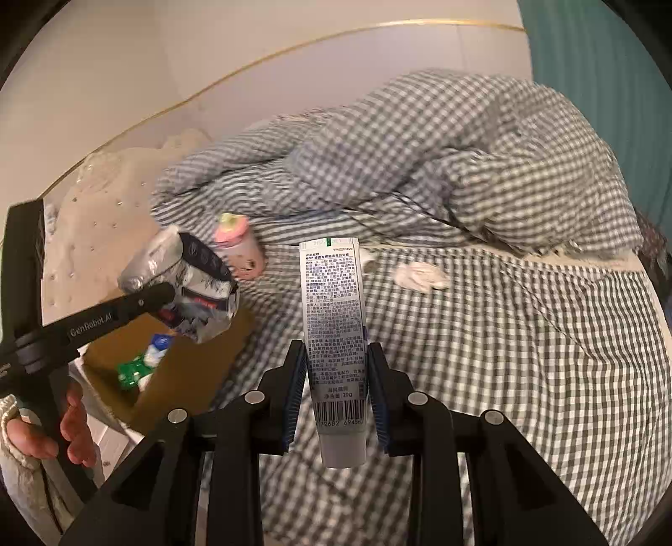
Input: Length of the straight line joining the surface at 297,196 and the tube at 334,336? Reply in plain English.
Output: Straight-line distance, the surface at 297,196 to the tube at 334,336: 46.2 centimetres.
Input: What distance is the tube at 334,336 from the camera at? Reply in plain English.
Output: Along the camera's viewing axis, the tube at 334,336 is 11.5 centimetres out.
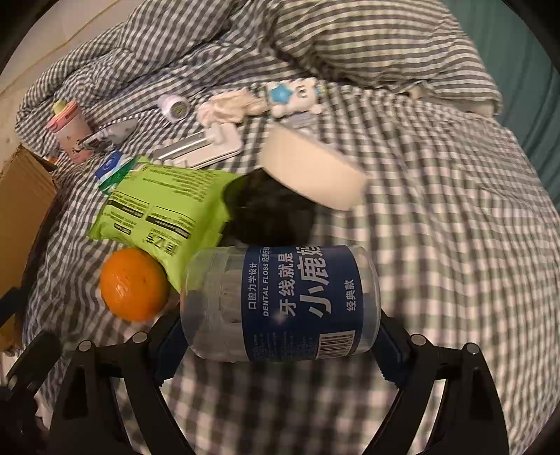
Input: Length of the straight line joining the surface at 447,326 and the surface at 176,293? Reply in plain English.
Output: Straight-line distance, the surface at 447,326 to the surface at 176,293: 20.3 centimetres.
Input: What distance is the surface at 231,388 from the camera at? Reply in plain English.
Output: Along the camera's viewing axis, the surface at 231,388 is 10.8 centimetres out.
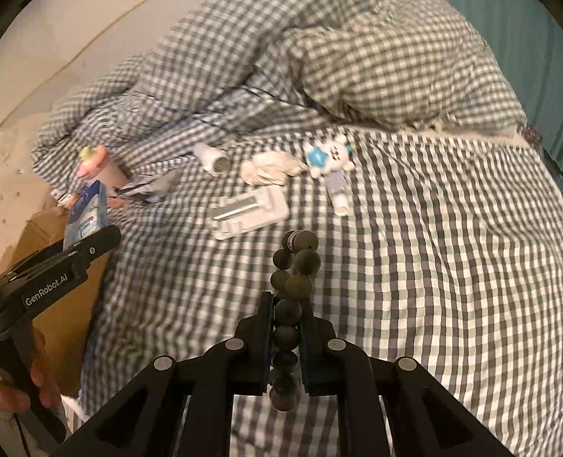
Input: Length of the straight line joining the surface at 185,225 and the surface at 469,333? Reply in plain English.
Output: Straight-line distance, the surface at 185,225 to the surface at 469,333: 41.0 centimetres.
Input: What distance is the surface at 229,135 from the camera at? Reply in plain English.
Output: Along the camera's viewing axis, the surface at 229,135 is 44.5 centimetres out.
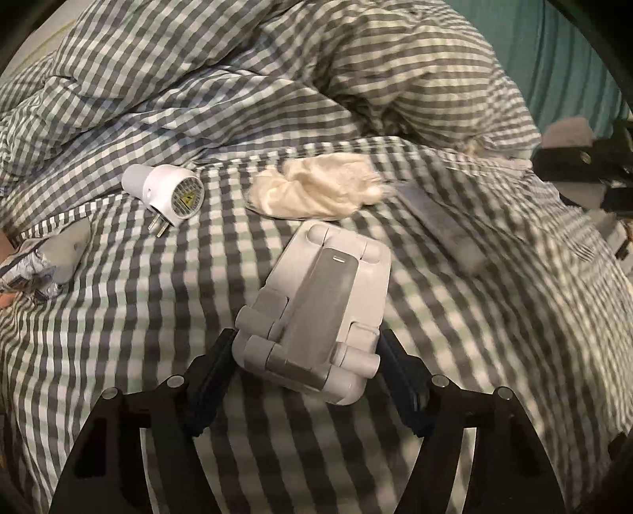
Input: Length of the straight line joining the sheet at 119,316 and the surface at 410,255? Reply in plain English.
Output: Straight-line distance, the sheet at 119,316 to the surface at 410,255: 19.9 centimetres.
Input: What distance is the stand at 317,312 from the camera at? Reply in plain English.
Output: Along the camera's viewing axis, the stand at 317,312 is 10.5 centimetres out.
